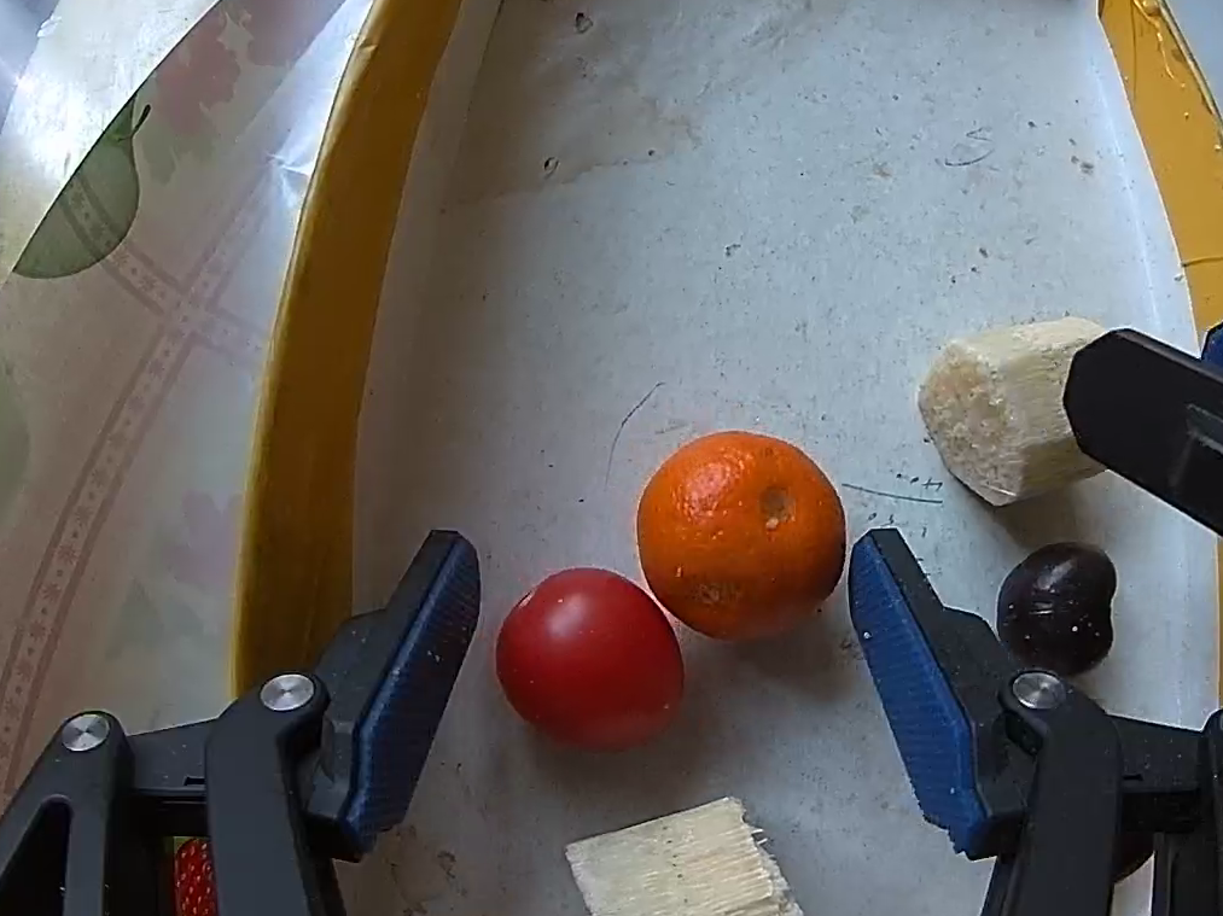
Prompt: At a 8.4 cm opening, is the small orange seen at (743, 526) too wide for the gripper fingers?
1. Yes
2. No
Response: 2. No

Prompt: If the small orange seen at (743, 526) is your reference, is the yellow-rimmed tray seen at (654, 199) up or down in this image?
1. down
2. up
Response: 2. up

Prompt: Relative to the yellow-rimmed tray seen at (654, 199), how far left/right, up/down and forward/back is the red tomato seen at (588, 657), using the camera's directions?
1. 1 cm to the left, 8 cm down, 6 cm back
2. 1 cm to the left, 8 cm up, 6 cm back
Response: 1. 1 cm to the left, 8 cm down, 6 cm back

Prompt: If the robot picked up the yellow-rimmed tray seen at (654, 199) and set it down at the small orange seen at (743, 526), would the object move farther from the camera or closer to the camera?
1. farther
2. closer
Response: 2. closer

